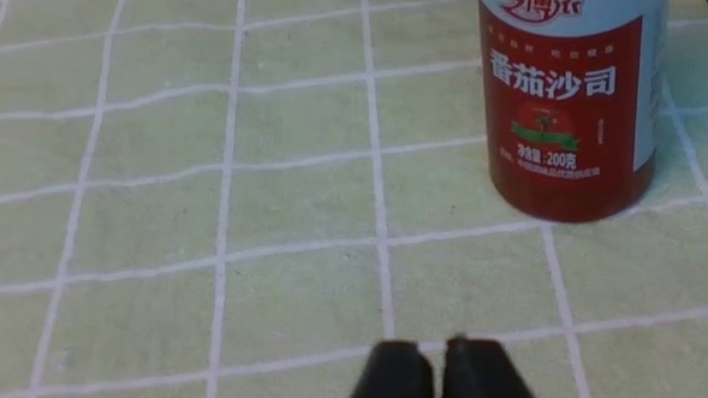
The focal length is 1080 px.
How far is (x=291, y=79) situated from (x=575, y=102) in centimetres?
12.9

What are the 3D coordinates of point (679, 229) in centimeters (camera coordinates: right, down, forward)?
(9.4, 0.9, 30.8)

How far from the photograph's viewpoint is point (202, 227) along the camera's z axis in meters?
0.335

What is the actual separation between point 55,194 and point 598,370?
181 millimetres

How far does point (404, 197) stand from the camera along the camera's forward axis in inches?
13.11

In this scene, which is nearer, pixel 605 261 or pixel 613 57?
pixel 613 57

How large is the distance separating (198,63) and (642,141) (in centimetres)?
16.9

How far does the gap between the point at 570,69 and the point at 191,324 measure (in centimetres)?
12.6

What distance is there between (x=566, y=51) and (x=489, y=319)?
3.00 inches

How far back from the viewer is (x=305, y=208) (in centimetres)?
33.5

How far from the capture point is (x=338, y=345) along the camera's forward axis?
29.6cm

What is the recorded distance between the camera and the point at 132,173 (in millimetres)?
357

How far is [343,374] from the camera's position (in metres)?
0.289

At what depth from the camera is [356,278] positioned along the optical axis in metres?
0.313

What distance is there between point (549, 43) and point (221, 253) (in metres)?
0.118

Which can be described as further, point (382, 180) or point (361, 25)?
point (361, 25)

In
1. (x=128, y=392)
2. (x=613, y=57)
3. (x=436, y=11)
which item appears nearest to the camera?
(x=613, y=57)

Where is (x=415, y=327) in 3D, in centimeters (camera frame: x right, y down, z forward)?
(1.7, 3.5, 29.7)

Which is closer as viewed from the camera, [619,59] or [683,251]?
[619,59]

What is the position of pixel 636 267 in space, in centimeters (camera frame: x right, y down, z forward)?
(7.9, 1.9, 30.1)

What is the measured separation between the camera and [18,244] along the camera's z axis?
34.1 centimetres

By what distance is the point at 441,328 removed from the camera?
0.295 m

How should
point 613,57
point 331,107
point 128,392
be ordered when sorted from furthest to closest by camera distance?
point 331,107 > point 128,392 > point 613,57
